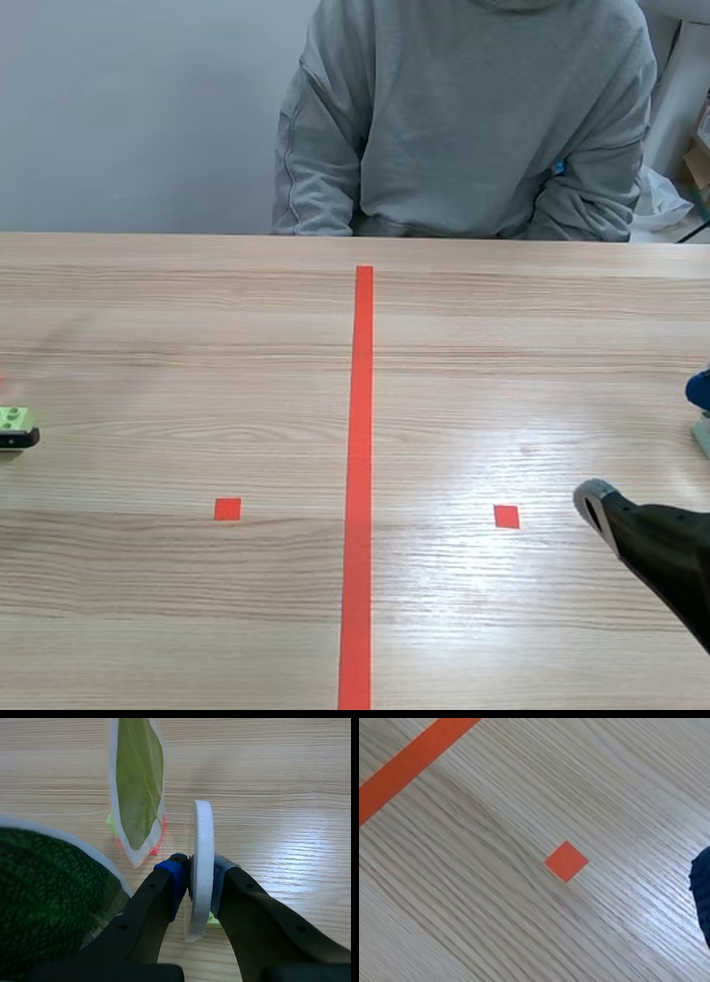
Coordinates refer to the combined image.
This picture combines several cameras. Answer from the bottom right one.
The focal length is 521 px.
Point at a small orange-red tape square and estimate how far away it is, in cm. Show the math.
Position in the image: (567, 862)
Opposite edges: (553, 874), (576, 850)
Size in the image = √((576 − 553)² + (874 − 850)²) = 33 px
Physical size ≈ 2.0 cm
Depth = focal length × physical size / size in the image = 521 × 2.0 / 33 = 31.6 cm
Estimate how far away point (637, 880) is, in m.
0.315
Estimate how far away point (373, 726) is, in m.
0.332
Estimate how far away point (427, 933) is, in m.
0.294
